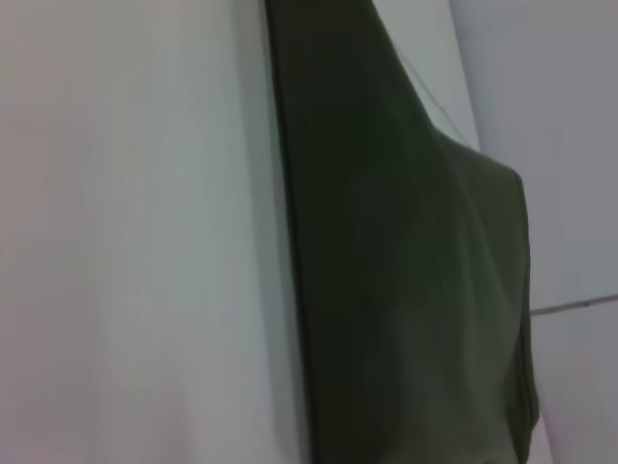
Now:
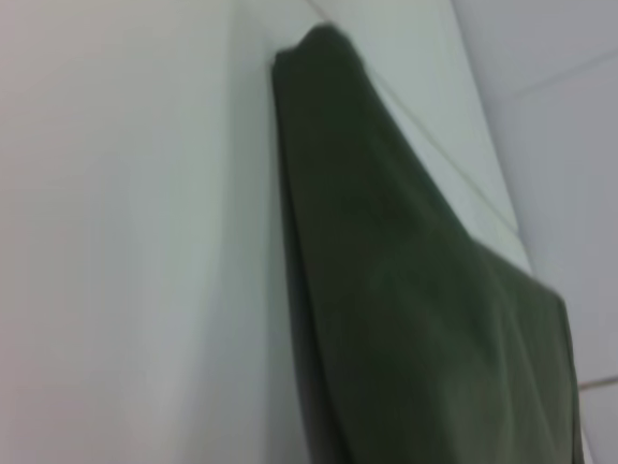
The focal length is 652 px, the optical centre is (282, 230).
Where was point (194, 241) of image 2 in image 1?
[103, 105]
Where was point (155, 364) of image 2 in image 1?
[39, 239]
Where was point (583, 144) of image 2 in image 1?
[553, 70]
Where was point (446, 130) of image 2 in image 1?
[415, 42]
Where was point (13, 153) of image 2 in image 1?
out of view
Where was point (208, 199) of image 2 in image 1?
[125, 60]
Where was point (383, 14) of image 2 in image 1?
out of view
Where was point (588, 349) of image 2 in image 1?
[539, 279]
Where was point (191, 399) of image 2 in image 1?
[87, 284]
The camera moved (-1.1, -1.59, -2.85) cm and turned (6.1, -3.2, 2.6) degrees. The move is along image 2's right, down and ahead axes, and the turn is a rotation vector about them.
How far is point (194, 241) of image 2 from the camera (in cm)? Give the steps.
Match in image 1: (103, 105)
Lens distortion: small
Without the rotation = (103, 105) rotated by (-6.1, 3.2, -2.6) degrees = (140, 184)
Disparity in y = 184 − 241 = -57 px
Pixels from centre = 184 − 230 = -46 px
Depth = (focal length × move down − pixels from centre × move ahead) / disparity = (652 × (-1.59) − (-46) × (-2.85)) / (-57) = (-1036.68 − 131.1) / (-57) = -1167.78 / (-57) = 20.5 cm
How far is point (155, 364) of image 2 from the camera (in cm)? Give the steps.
Match in image 1: (39, 239)
Lens distortion: small
Without the rotation = (39, 239) rotated by (-6.1, 3.2, -2.6) degrees = (80, 318)
Disparity in x = 80 − 155 = -75 px
Pixels from centre = 80 − 282 = -202 px
Depth = (focal length × move right − pixels from centre × move ahead) / disparity = (652 × (-1.1) − (-202) × (-2.85)) / (-75) = (-717.2 − 575.7) / (-75) = -1292.9 / (-75) = 17.2 cm
